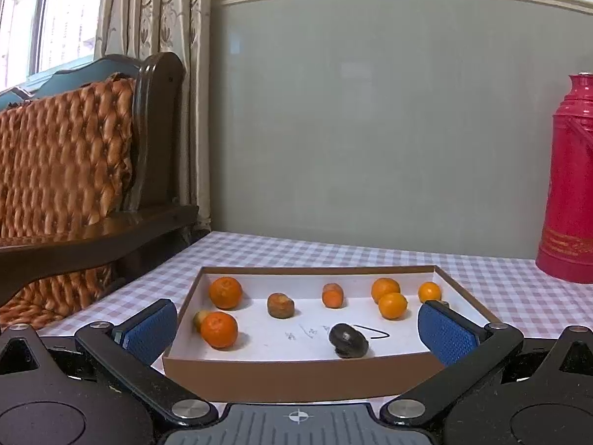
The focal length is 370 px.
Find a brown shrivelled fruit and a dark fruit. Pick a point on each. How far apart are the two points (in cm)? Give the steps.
Brown shrivelled fruit: at (278, 304), depth ≈ 43.0 cm
Dark fruit: at (349, 341), depth ≈ 34.0 cm
Offset in the image plane ≈ 7.5 cm
Depth offset = 43.0 - 34.0 = 9.0 cm
Distance = √(offset in the image plane² + depth offset²) = √(7.5² + 9.0²) = 11.7 cm
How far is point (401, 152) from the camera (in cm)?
70.9
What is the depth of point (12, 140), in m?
0.805
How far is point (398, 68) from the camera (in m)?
0.676
